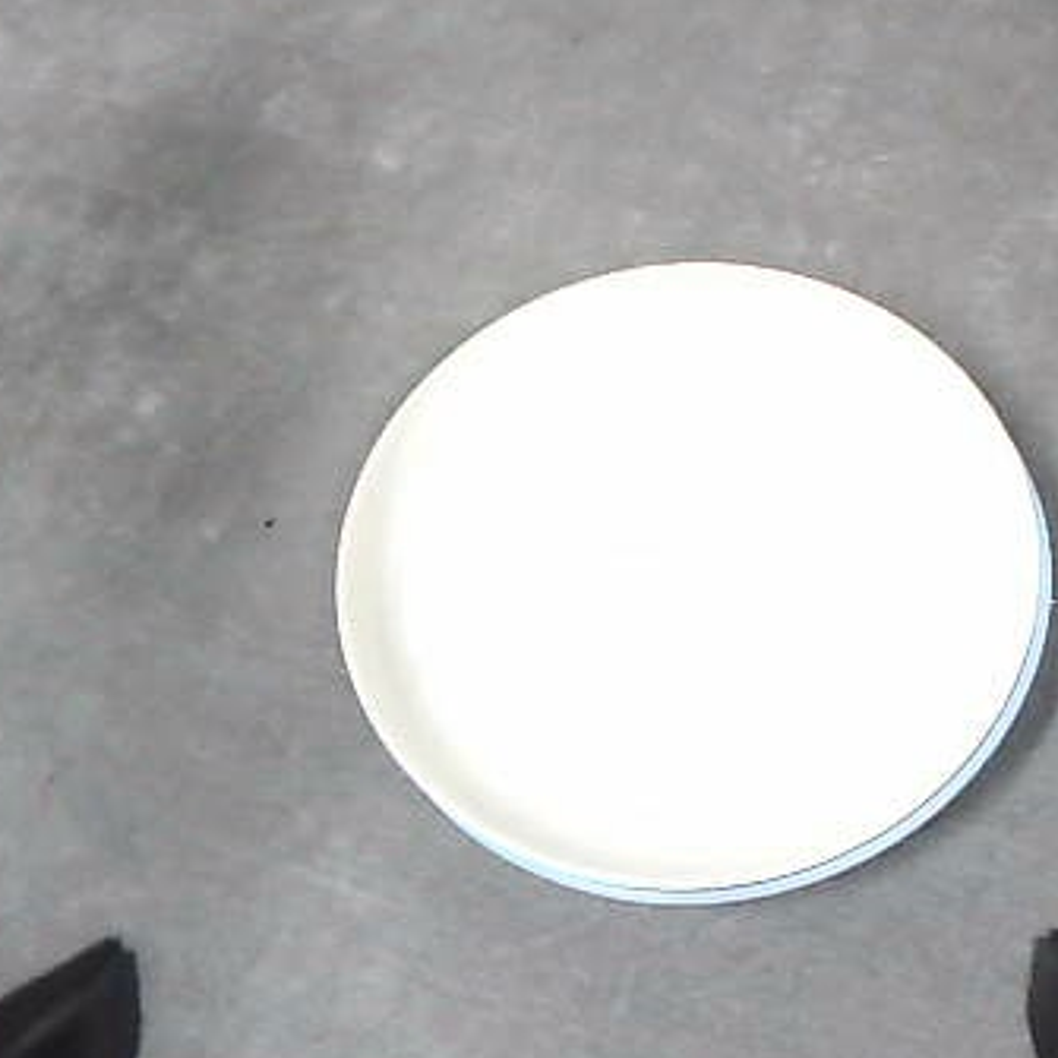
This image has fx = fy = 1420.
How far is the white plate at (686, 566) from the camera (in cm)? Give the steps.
Physical size ~ 20.3 cm
Edges: (379, 741), (1003, 429)
Size in the image = sqrt((1003 - 379)**2 + (741 - 429)**2) = 698 px
Depth = focal length * physical size / size in the image = 1420 * 20.3 / 698 = 41.3 cm
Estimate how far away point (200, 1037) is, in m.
0.406
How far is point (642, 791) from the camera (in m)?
0.408
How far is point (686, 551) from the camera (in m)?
0.443
